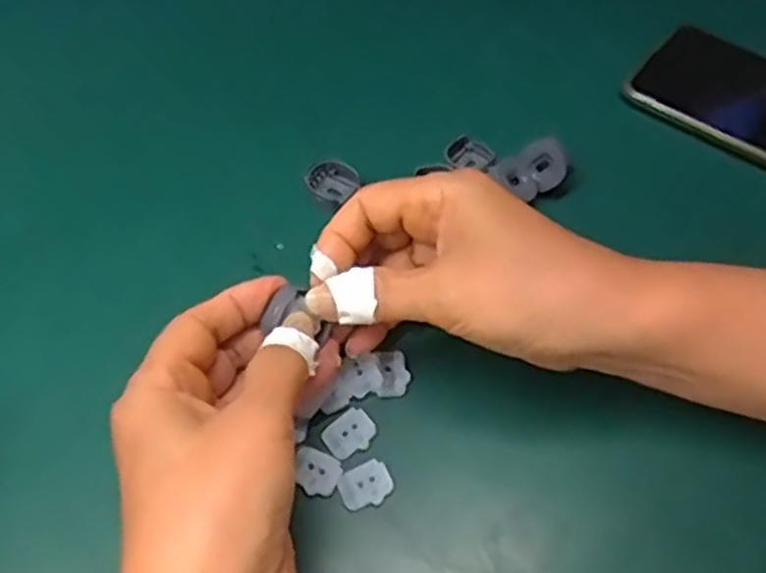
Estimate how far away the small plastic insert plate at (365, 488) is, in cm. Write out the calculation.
Edges: (341, 498), (390, 475)
True size: about 2.2 cm
Size in pixels = sqrt((390 - 341)^2 + (498 - 475)^2) = 54 px
Focal length: about 730 px
Depth = focal length * true size / size in pixels = 730 * 2.2 / 54 = 29.7 cm
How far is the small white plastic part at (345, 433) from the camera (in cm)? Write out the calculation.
Edges: (330, 451), (370, 418)
True size: about 2.3 cm
Size in pixels = sqrt((370 - 330)^2 + (451 - 418)^2) = 52 px
Depth = focal length * true size / size in pixels = 730 * 2.3 / 52 = 32.3 cm
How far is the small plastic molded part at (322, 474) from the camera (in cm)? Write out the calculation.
Edges: (312, 447), (312, 496)
True size: about 2.1 cm
Size in pixels = 496 - 447 = 49 px
Depth = focal length * true size / size in pixels = 730 * 2.1 / 49 = 31.3 cm
